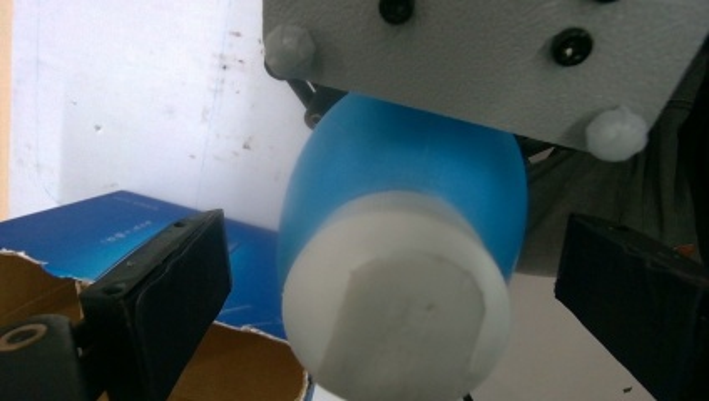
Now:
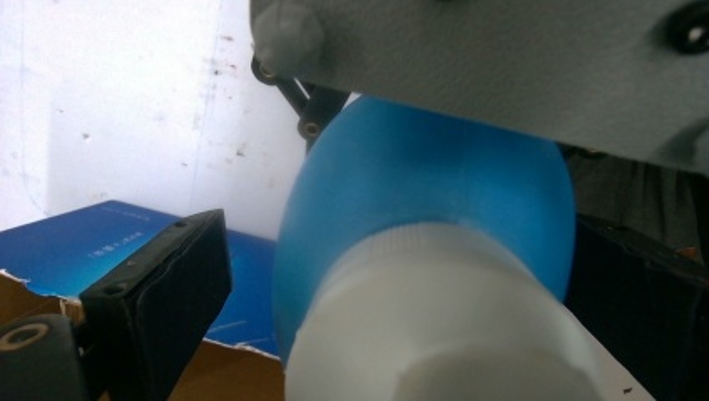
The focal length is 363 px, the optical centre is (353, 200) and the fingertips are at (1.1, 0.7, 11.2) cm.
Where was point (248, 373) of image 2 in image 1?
[252, 358]
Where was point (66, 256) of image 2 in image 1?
[80, 241]
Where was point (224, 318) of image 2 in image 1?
[231, 302]
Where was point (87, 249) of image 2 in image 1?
[100, 236]
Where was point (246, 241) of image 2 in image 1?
[250, 233]
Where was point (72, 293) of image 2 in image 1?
[87, 275]
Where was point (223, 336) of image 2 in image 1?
[229, 319]
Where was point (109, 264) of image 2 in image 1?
[119, 252]
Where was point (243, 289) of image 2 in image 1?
[247, 278]
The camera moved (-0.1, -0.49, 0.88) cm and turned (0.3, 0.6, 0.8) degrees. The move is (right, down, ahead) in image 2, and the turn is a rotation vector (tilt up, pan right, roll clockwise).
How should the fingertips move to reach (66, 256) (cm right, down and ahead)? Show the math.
Match in image 1: (80, 241)
Lens distortion: small
Corrected for the turn = (80, 241) rotated by (-0.3, -0.6, -0.8) degrees = (74, 247)
Parallax in y = 247 - 256 = -9 px, too small to triangulate
Depth by eye ≈ 25.2 cm
Right of the camera ≈ -20.2 cm
Down from the camera ≈ 4.0 cm
From the fingertips = (right, down, depth) - fingertips = (-20.2, 4.0, 25.2) - (1.1, 0.7, 11.2) = (-21.3, 3.3, 14.0) cm
Is that point where the fingertips would close? no
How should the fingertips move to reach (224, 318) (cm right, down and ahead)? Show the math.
Match in image 1: (231, 302)
Lens distortion: small
Corrected for the turn = (231, 302) rotated by (-0.3, -0.6, -0.8) degrees = (228, 306)
Parallax in y = 306 - 318 = -12 px
Pixels from centre = 306 - 200 = 106 px
Depth = (focal length · move down - pixels from centre · move ahead) / parallax = (363 · (-0.49) - 106 · 0.88) / (-12) = (-177.87 - 93.28) / (-12) = -271.15 / (-12) = 22.6 cm
Right of the camera = (x - centre x) · depth / focal length = (224 - 353) · 22.6 / 363 = -8.0 cm
Down from the camera = (y - centre y) · depth / focal length = (318 - 200) · 22.6 / 363 = 7.3 cm
From the fingertips = (right, down, depth) - fingertips = (-8.0, 7.3, 22.6) - (1.1, 0.7, 11.2) = (-9.1, 6.6, 11.4) cm
Is that point where the fingertips would close? no
